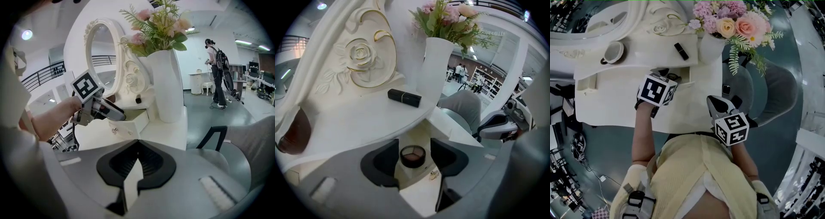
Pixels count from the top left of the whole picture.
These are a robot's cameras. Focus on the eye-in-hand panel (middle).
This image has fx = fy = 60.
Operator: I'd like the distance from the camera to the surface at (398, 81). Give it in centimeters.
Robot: About 18.6 centimeters.
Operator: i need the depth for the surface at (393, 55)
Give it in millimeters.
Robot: Estimated at 129 millimeters.
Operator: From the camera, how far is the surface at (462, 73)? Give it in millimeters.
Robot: That's 3623 millimeters.
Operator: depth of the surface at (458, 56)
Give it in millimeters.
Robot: 3420 millimeters from the camera.
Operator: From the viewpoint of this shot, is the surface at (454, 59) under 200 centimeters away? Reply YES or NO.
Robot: NO
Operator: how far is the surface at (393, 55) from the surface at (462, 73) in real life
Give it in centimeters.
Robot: About 543.0 centimeters apart.
